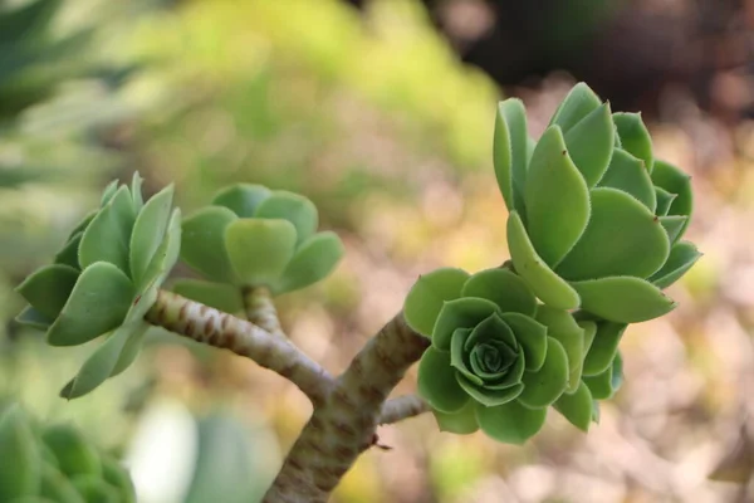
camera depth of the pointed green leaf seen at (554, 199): 0.412m
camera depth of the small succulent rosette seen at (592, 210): 0.424m
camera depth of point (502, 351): 0.441m
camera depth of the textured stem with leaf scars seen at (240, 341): 0.438m
